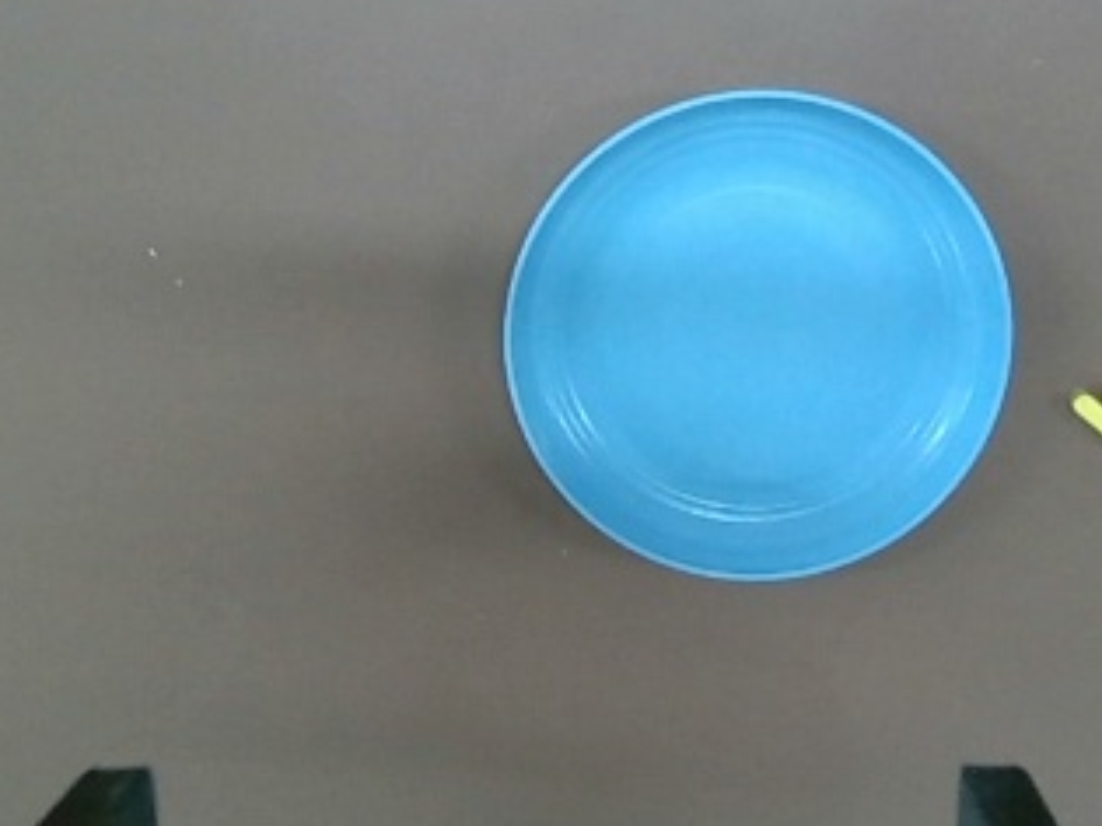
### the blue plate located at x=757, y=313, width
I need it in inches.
~7.7 inches

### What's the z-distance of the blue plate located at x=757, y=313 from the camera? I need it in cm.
~54.8 centimeters

